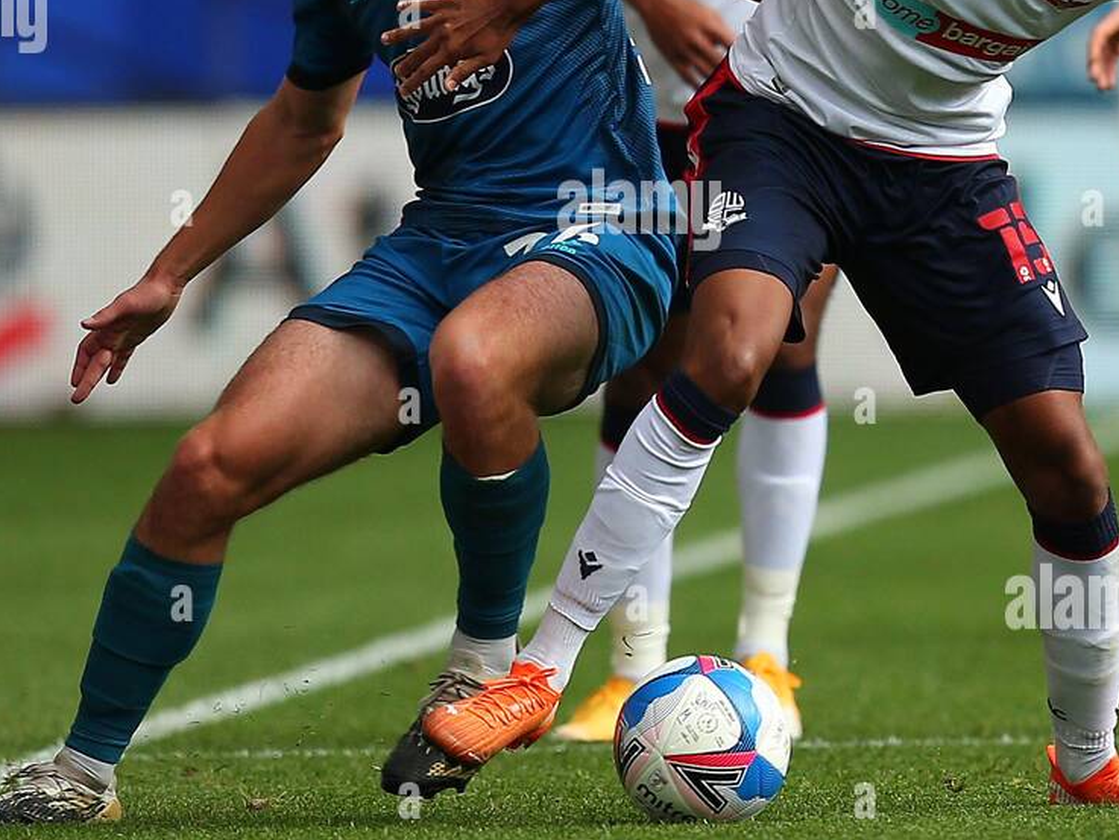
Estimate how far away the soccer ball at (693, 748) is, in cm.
471.1
